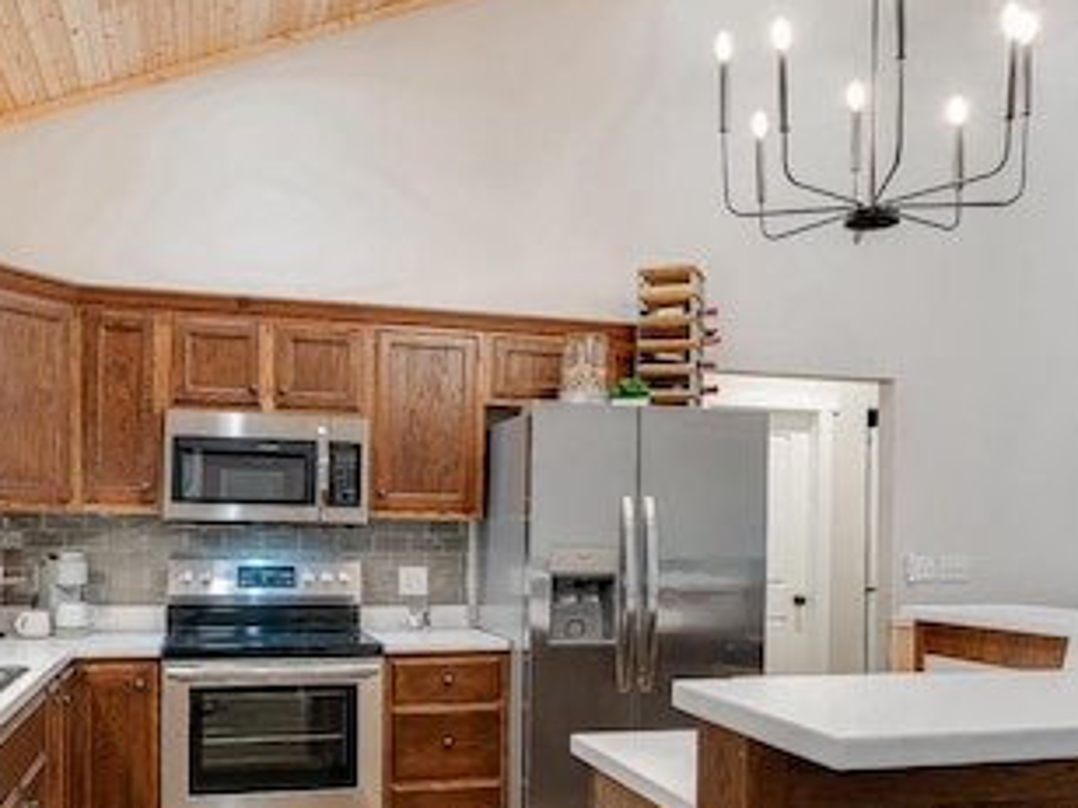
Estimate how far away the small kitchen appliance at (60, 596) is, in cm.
412.1
